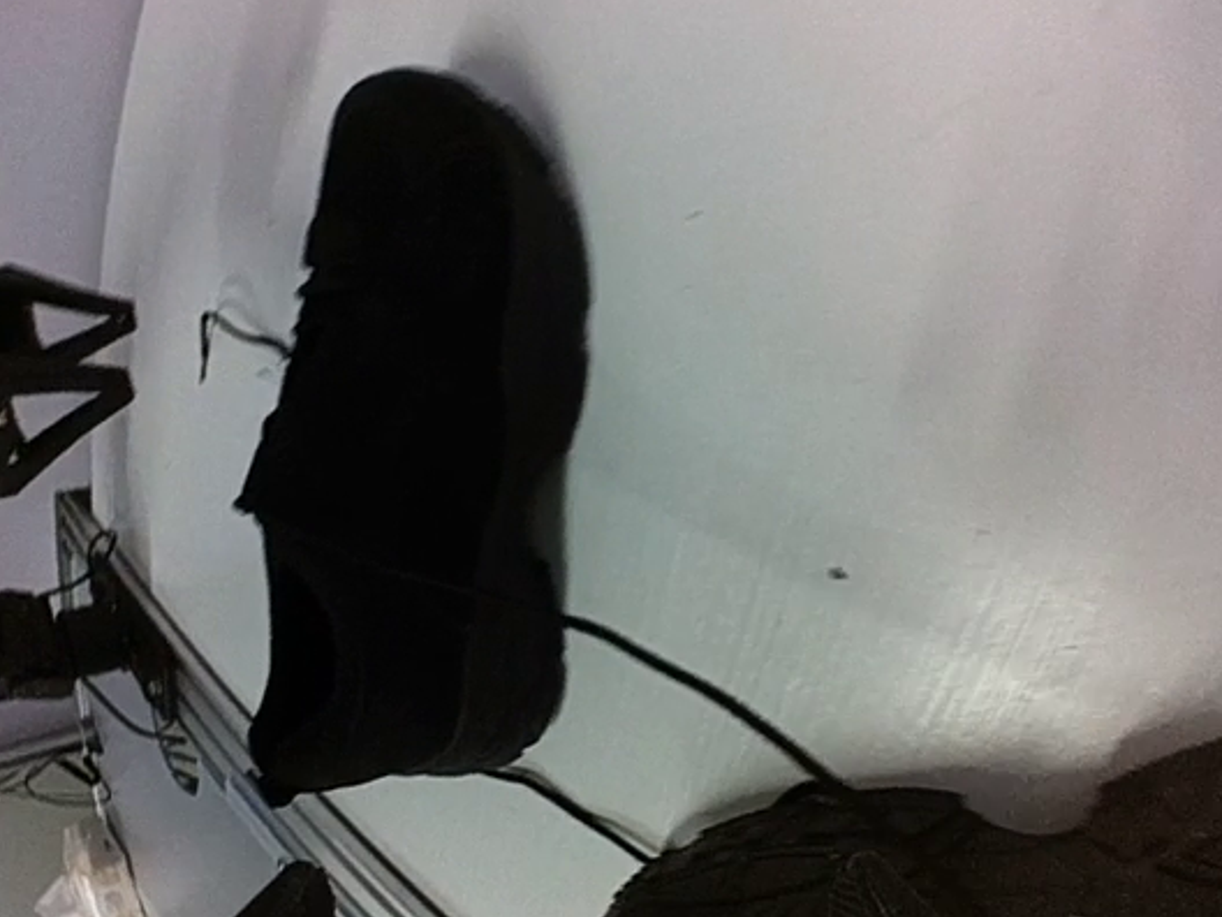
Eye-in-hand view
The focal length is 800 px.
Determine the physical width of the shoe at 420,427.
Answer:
About 0.110 m across.
